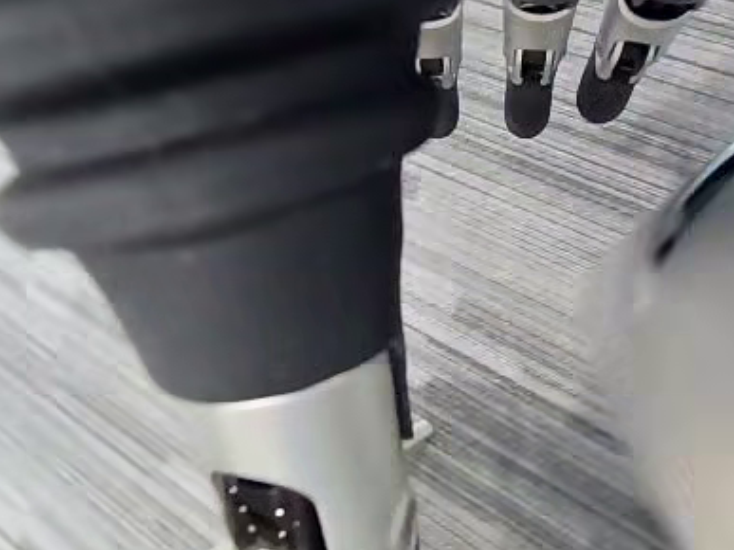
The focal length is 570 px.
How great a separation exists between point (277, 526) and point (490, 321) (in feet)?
2.01

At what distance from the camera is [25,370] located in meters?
1.07

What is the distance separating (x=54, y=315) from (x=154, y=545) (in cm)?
41.0

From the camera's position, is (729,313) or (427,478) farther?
(427,478)

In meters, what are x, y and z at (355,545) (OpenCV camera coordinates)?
(-0.001, 0.030, 0.065)

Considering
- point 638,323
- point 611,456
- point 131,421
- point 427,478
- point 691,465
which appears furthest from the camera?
point 131,421

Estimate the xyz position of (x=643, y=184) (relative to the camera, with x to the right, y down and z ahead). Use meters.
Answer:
(0.285, -0.094, 0.569)

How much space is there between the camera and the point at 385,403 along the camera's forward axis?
6.2 centimetres

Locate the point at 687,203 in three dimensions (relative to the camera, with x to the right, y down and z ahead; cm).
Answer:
(6.0, -1.3, 10.2)

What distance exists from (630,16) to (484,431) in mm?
584

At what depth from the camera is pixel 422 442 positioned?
2.285 feet

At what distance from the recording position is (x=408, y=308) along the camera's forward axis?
707 mm

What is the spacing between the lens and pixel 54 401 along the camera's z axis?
1036 mm

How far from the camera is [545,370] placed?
623 mm

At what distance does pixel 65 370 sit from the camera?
3.348ft

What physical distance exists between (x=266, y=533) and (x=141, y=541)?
1.01 m

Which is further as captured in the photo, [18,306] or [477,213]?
[18,306]

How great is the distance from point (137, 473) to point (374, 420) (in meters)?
0.99

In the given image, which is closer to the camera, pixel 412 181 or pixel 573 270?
pixel 573 270

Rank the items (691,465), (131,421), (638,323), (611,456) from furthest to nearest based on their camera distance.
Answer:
(131,421) > (611,456) > (638,323) > (691,465)

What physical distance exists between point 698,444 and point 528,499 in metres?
0.63

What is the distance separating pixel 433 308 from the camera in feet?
2.27

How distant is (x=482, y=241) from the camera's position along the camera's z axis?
658 mm
